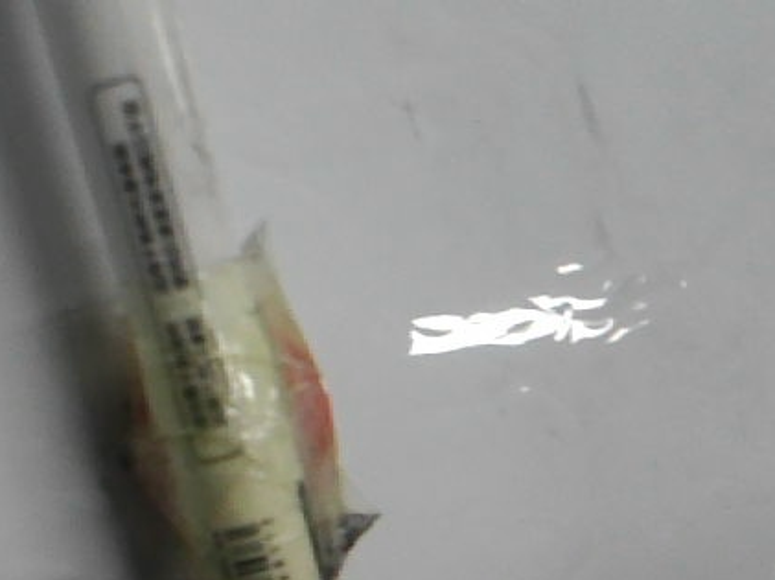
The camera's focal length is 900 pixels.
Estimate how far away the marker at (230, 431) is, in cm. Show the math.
Physical size ≈ 1.6 cm
Endpoints: (165, 450), (289, 415)
Size in the image = √((289 − 165)² + (450 − 415)²) = 129 px
Distance from the camera = focal length × physical size ÷ size in the image = 900 × 1.6 ÷ 129 = 11.2 cm
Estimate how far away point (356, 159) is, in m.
0.145
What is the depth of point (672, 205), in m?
0.176
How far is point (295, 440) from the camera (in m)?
0.115
